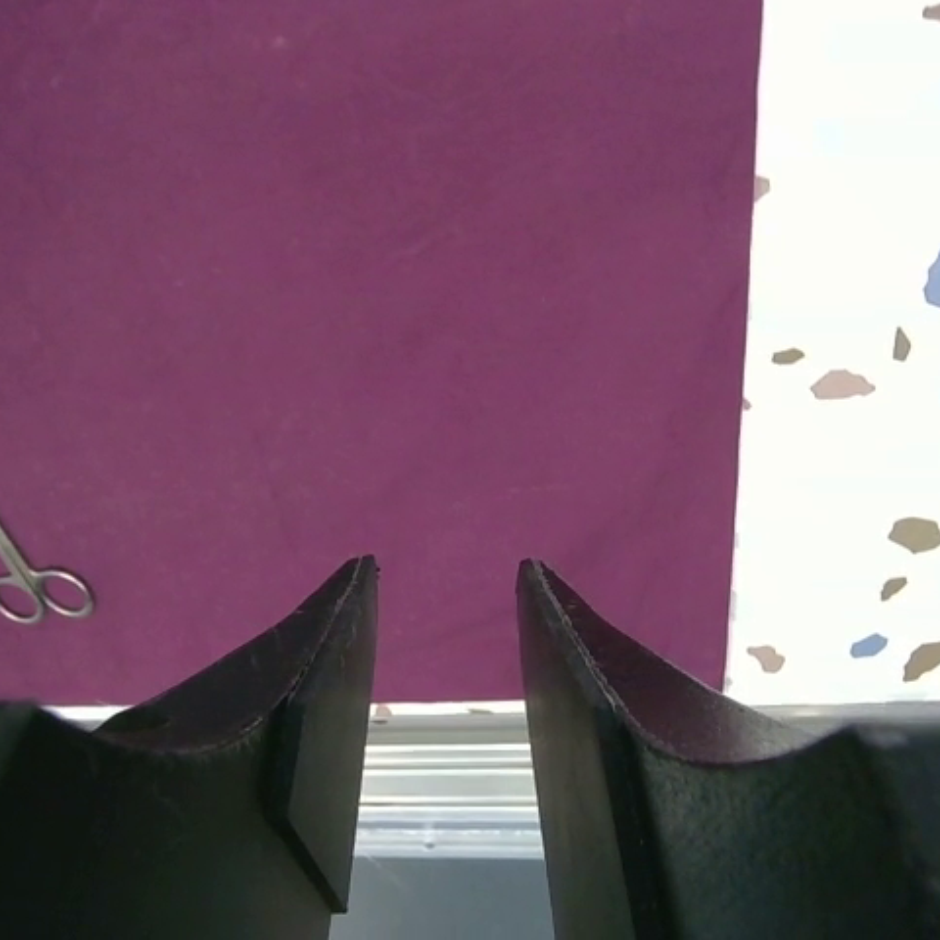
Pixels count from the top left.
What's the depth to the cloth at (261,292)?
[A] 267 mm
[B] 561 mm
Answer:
A
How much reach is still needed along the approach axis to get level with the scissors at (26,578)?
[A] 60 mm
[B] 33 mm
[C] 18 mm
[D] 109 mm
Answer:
D
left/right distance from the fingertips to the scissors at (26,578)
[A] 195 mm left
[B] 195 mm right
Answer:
A
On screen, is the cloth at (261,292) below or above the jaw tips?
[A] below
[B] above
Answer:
B
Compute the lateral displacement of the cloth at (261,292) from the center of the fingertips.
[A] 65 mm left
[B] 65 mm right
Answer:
A
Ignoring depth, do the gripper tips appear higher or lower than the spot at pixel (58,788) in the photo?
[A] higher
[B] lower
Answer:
A
